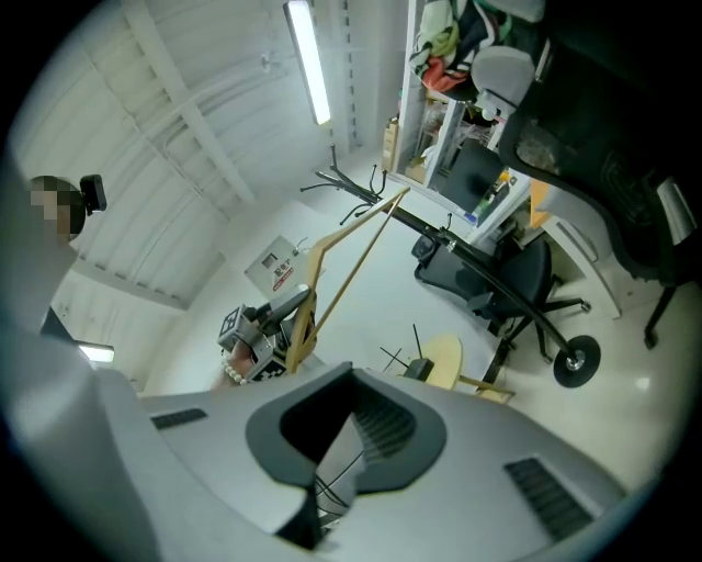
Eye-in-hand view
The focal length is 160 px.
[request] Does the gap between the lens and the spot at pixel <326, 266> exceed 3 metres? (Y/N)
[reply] N.
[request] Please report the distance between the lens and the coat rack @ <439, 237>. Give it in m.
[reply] Roughly 0.607 metres.
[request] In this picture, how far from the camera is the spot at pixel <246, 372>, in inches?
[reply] Roughly 8.4 inches.
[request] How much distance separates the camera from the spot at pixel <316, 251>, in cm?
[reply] Roughly 35.6 centimetres.
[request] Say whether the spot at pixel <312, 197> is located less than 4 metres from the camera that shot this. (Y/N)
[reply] Y.
